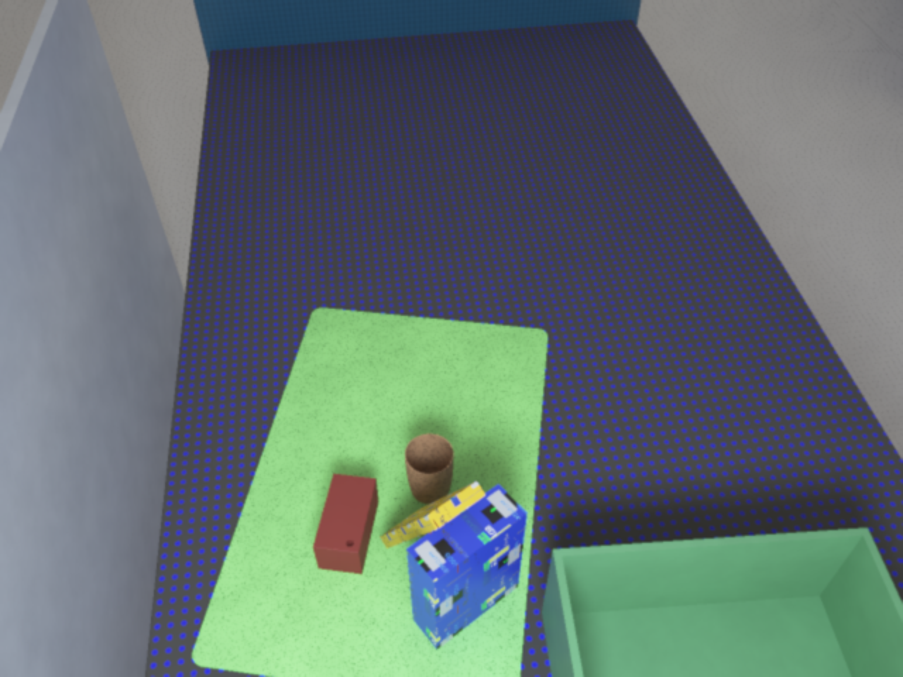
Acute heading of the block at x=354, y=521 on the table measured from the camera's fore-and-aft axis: 8 degrees
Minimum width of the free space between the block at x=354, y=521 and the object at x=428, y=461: 3.4 centimetres
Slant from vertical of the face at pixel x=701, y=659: 90 degrees
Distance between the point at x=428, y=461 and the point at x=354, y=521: 12.5 centimetres
